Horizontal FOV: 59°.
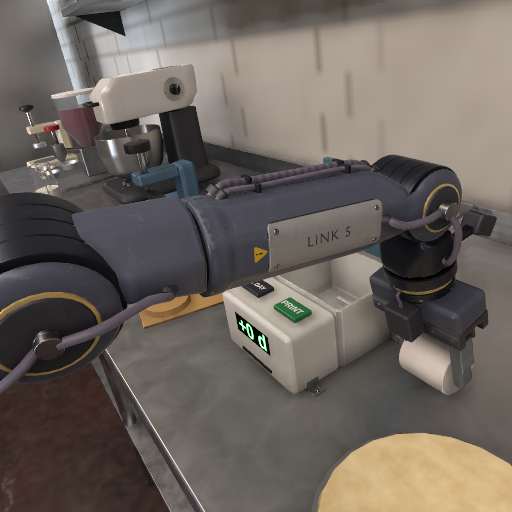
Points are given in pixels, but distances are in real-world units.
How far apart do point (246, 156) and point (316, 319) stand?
1.04 metres

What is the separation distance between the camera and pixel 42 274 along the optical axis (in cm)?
22.7

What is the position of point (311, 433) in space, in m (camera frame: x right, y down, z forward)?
(0.062, 0.200, 0.504)

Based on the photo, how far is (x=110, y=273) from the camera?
255 millimetres

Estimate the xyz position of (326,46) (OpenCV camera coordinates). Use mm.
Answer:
(164, -488, 1044)

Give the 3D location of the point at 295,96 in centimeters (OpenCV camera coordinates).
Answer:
(10.6, -42.7, 120.2)

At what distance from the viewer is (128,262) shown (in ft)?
0.87

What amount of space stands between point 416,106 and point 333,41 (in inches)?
10.54

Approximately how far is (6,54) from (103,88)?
1.35 meters

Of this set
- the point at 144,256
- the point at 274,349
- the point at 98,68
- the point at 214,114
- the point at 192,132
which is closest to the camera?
the point at 144,256

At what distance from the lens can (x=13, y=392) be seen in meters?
2.05

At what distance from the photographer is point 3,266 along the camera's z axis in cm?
22.2

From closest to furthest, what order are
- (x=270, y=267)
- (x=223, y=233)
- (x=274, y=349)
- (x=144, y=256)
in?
(x=144, y=256) < (x=223, y=233) < (x=270, y=267) < (x=274, y=349)

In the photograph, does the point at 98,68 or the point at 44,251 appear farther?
the point at 98,68

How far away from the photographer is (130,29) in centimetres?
198.7

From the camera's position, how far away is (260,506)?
17.15 inches

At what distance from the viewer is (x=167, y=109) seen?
1.36 m

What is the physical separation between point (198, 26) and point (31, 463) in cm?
167.5

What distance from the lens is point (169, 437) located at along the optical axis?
52.8cm

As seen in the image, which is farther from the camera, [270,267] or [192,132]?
[192,132]

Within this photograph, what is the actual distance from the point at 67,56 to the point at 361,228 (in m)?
3.35

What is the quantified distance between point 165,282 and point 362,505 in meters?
0.27

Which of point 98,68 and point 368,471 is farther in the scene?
point 98,68
